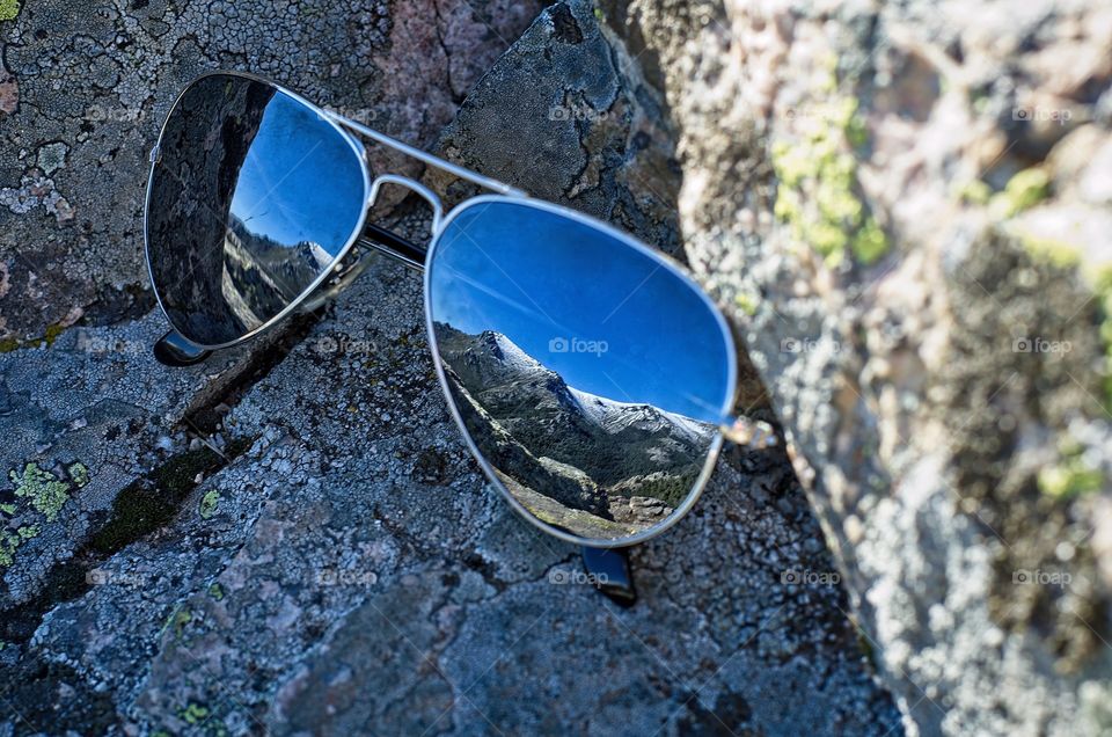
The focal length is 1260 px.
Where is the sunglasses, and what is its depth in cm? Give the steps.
Position in the image: (497, 304)
Edges: (154, 151), (770, 443)
Apparent span = √((770 - 154)² + (443 - 151)²) = 682 px
True span ≈ 12.8 cm
Distance = focal length · true span / apparent span = 1260 · 12.8 / 682 = 23.6 cm
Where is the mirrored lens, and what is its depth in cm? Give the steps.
Position in the image: (578, 367)
Edges: (465, 210), (678, 509)
Apparent span = √((678 - 465)² + (509 - 210)²) = 367 px
True span ≈ 6.7 cm
Distance = focal length · true span / apparent span = 1260 · 6.7 / 367 = 23.0 cm
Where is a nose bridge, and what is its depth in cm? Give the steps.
Position in the image: (411, 188)
Edges: (374, 179), (443, 212)
Apparent span = √((443 - 374)² + (212 - 179)²) = 76 px
True span ≈ 1.5 cm
Distance = focal length · true span / apparent span = 1260 · 1.5 / 76 = 24.9 cm
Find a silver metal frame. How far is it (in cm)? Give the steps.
Position in the image: (430, 261)
Edges: (184, 94), (717, 455)
Apparent span = √((717 - 184)² + (455 - 94)²) = 644 px
True span ≈ 11.9 cm
Distance = focal length · true span / apparent span = 1260 · 11.9 / 644 = 23.3 cm
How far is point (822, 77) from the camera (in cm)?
19.3
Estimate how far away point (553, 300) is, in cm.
23.4
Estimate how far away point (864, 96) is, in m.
0.187
